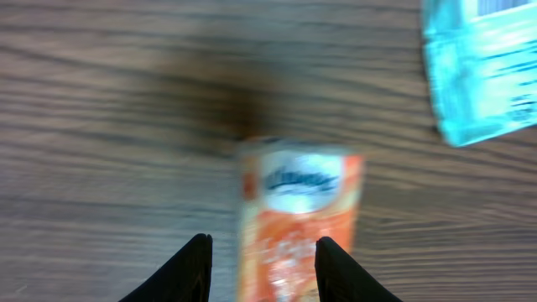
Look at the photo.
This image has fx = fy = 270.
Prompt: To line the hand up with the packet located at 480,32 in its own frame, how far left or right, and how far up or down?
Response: 0.086m right, then 0.069m up.

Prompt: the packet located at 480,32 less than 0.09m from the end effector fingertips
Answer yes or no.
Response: No.

